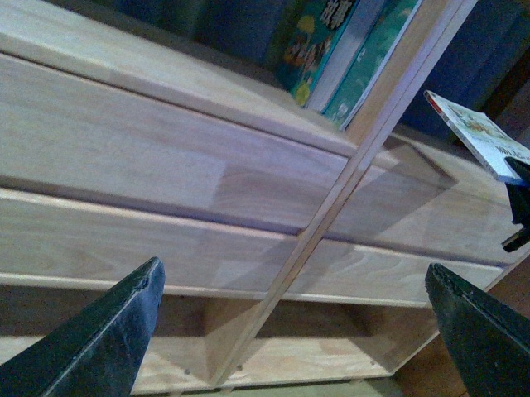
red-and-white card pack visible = no
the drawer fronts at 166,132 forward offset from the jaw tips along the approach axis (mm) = 280
